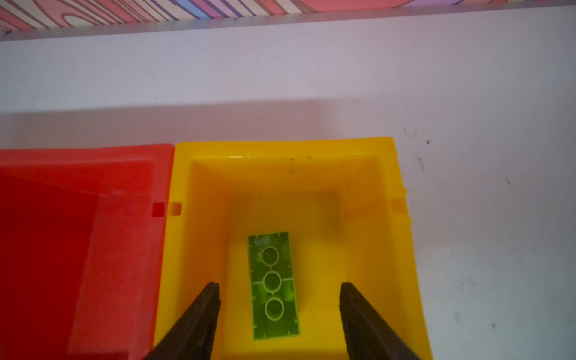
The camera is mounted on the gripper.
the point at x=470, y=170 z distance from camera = 18.4 centimeters
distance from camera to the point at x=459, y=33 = 22.5 centimeters
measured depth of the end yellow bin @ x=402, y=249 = 9.7 centimeters
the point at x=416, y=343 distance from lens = 8.6 centimeters
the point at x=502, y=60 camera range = 21.4 centimeters
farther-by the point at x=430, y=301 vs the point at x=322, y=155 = 4.8 centimeters
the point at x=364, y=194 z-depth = 12.9 centimeters
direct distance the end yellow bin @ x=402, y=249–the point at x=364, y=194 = 3.9 centimeters
